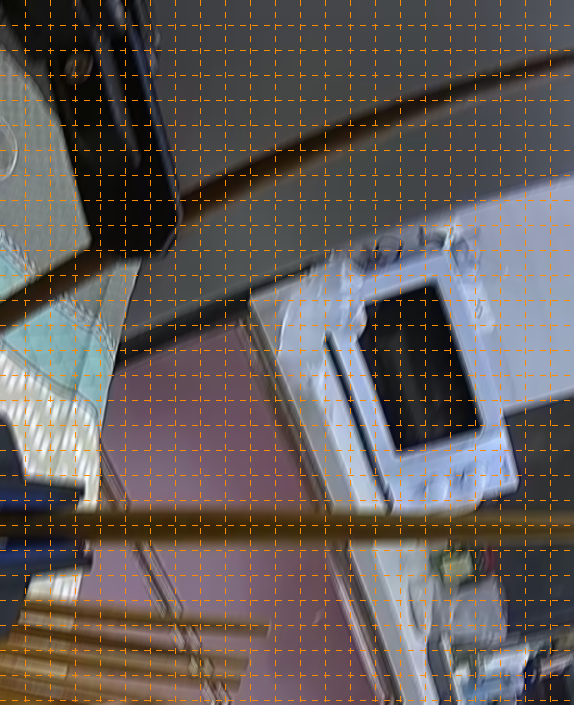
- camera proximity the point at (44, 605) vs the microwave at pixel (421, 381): The point at (44, 605)
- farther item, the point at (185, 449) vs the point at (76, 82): The point at (185, 449)
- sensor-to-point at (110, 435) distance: 986 millimeters
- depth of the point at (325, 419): 920 millimeters
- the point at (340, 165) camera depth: 759 millimeters
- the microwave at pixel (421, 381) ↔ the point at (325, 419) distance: 259 millimeters
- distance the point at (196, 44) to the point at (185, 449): 597 millimeters
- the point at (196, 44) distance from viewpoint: 747 millimeters
